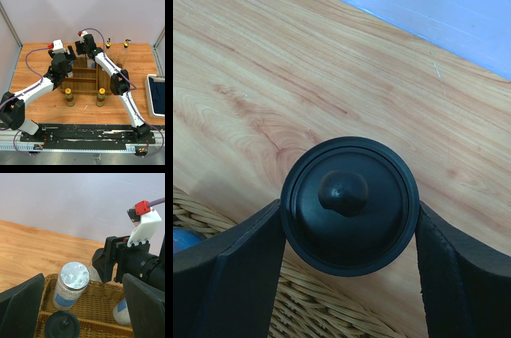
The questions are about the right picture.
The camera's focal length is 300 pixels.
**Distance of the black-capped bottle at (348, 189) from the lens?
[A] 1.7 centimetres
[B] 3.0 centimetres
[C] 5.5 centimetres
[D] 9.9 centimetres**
[D] 9.9 centimetres

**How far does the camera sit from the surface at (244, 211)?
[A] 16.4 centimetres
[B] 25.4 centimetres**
[B] 25.4 centimetres

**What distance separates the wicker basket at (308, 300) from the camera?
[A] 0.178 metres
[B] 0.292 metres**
[A] 0.178 metres

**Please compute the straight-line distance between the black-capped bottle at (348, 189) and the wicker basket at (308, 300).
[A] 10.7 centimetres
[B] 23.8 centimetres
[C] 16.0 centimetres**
[A] 10.7 centimetres

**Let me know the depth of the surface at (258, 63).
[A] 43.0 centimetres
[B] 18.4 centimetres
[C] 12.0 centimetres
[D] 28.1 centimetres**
[D] 28.1 centimetres

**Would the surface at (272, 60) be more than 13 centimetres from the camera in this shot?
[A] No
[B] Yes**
[B] Yes

